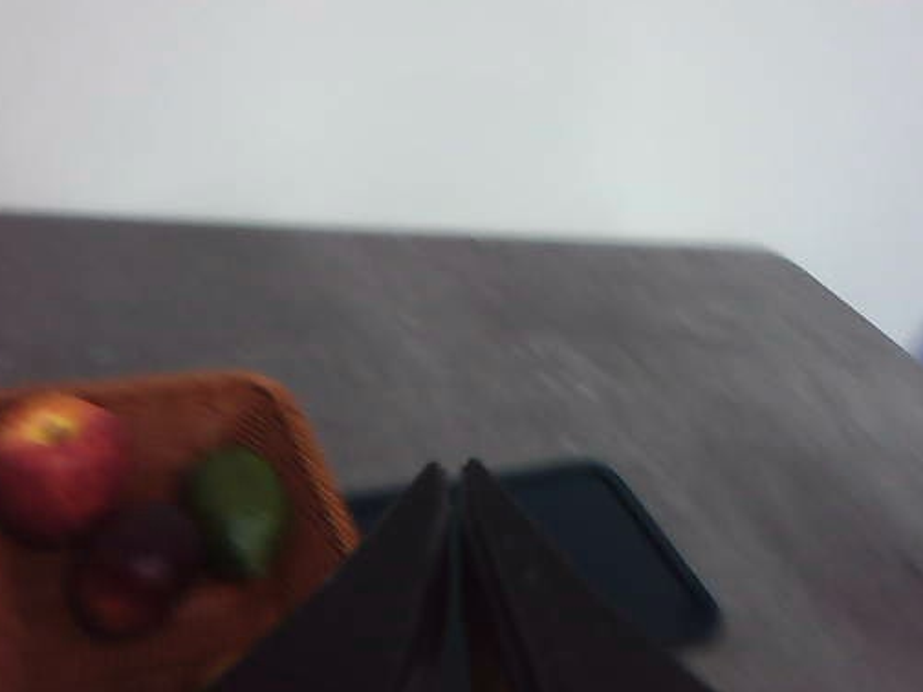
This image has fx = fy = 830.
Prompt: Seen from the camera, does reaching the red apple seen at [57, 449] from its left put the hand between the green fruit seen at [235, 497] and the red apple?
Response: no

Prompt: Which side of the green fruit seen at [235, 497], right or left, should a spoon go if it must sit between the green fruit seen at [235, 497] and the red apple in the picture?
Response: left

